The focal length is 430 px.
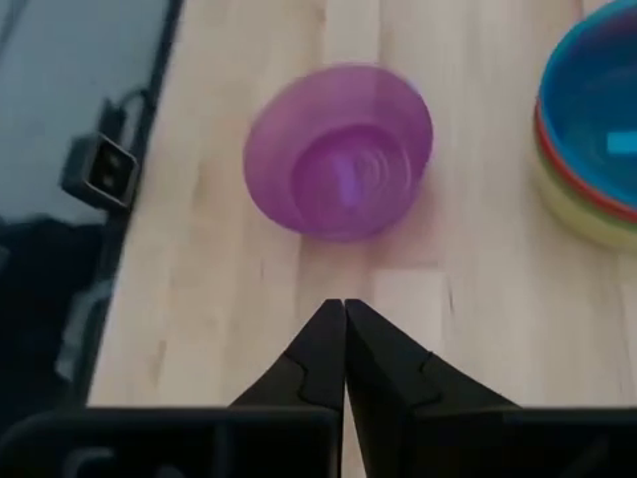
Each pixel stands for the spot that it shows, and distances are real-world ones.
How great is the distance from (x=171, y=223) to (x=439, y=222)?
0.642 ft

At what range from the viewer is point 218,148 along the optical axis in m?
0.340

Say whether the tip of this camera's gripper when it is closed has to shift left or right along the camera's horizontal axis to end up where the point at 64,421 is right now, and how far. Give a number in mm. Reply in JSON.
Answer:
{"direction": "left", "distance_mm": 29}

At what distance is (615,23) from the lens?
204 millimetres

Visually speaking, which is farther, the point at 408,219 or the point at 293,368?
the point at 408,219

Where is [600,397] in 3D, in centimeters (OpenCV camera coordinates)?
(14.1, 7.9, 21.7)

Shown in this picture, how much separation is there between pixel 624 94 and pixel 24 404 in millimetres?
439

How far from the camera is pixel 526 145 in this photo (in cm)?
27.2

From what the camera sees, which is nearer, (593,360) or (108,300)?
(593,360)

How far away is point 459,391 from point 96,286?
1.069ft

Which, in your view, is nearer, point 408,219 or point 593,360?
point 593,360

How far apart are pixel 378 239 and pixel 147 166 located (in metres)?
0.204

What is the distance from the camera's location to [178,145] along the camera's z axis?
35.3 centimetres

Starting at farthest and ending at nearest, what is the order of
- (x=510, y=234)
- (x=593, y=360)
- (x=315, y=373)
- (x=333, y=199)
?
(x=333, y=199) > (x=510, y=234) > (x=593, y=360) > (x=315, y=373)

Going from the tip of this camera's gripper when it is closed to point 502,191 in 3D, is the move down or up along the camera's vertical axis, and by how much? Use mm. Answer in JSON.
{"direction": "up", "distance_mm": 48}

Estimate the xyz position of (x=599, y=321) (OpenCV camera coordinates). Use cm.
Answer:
(14.7, 4.4, 22.8)

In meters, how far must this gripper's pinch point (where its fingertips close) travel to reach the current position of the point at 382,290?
0.160

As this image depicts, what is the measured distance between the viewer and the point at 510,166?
0.270 metres

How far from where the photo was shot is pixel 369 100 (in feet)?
0.991

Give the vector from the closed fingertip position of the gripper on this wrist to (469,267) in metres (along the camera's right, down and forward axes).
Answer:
(0.081, -0.003, 0.147)

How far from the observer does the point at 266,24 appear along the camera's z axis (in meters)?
0.374

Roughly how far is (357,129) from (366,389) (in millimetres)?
248

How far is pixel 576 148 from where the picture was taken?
23.0 cm

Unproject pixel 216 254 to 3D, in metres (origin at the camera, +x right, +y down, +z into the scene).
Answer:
(-0.073, 0.011, 0.306)

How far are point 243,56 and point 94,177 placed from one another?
16.0 centimetres

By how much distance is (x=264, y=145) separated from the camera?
0.286m

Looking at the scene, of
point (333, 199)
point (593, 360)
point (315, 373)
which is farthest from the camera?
point (333, 199)
